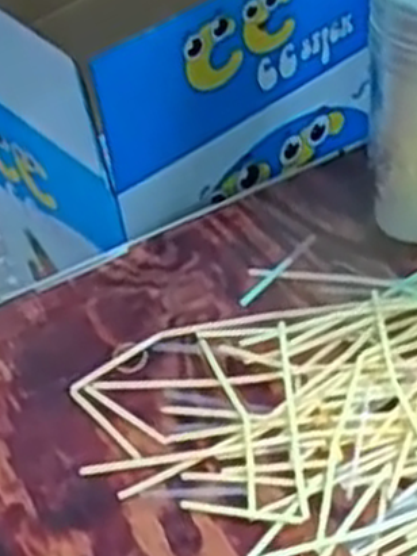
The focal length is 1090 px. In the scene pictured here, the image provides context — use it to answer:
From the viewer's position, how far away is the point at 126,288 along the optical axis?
0.69 metres

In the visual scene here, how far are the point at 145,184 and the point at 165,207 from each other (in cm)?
3.4

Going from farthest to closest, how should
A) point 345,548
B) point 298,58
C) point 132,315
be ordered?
point 298,58 → point 132,315 → point 345,548

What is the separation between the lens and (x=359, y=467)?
22.65 inches

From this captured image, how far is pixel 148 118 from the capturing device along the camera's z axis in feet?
2.38

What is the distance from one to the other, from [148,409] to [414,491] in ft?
0.53

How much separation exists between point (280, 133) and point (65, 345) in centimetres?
26.1

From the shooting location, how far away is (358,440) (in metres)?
0.58

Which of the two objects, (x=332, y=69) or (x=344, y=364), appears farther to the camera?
(x=332, y=69)

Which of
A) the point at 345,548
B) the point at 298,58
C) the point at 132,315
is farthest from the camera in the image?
the point at 298,58

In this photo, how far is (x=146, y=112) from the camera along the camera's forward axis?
0.72m

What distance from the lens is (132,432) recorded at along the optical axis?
61.3 centimetres

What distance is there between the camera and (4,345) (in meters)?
0.67

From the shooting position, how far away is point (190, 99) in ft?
2.42

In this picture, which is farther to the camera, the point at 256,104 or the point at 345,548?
the point at 256,104

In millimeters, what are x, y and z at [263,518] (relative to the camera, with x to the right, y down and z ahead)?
(28, 125, 560)

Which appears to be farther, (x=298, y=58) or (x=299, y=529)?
(x=298, y=58)

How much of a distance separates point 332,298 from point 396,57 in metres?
0.16

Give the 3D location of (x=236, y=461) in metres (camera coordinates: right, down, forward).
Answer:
(0.015, 0.099, 0.586)

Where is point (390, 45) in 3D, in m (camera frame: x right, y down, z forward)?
(0.098, -0.125, 0.582)

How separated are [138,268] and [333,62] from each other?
23.7 cm

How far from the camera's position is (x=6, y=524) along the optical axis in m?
0.58

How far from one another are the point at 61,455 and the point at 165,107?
0.818 feet
